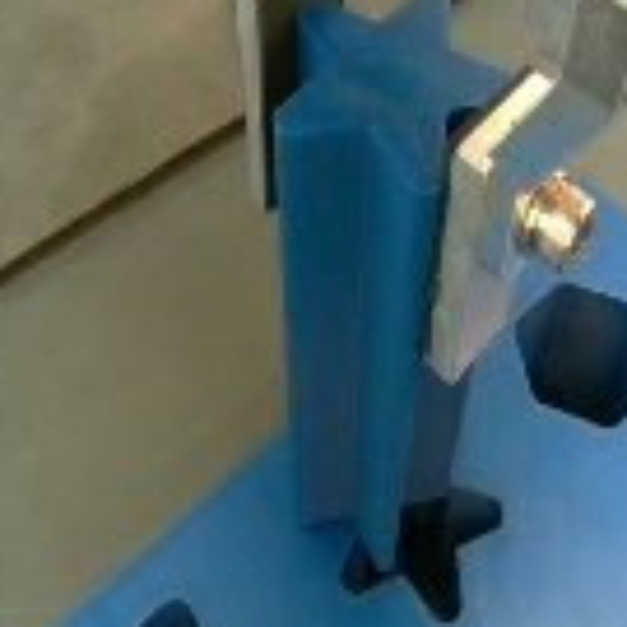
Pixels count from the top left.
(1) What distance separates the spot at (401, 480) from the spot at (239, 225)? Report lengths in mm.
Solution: 186 mm
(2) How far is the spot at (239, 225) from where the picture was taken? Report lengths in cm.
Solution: 32.8 cm
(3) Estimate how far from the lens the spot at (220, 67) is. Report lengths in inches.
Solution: 13.8 in
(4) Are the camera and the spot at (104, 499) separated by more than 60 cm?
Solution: No
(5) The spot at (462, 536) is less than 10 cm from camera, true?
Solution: No
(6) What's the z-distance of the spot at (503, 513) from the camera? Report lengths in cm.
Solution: 19.4 cm
